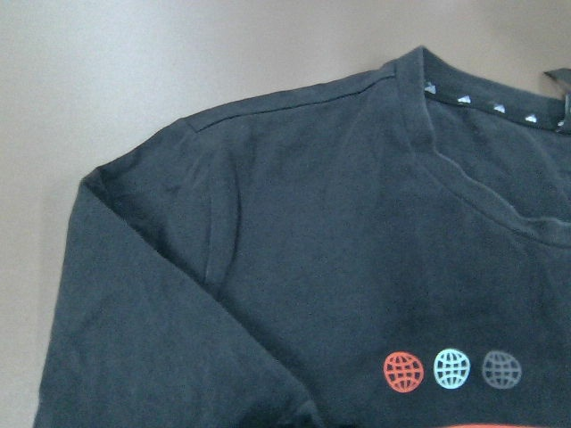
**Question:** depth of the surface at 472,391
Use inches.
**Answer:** Maybe 7 inches.

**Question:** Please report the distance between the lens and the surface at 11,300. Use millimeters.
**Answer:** It's 190 millimeters away.

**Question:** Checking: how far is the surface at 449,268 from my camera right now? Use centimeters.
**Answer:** Around 20 centimeters.

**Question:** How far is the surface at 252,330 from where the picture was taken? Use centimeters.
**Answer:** The camera is 19 centimeters from the surface at 252,330.

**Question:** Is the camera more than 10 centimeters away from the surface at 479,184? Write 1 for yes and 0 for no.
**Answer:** 1

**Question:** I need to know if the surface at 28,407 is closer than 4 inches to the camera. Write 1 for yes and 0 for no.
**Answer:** 0

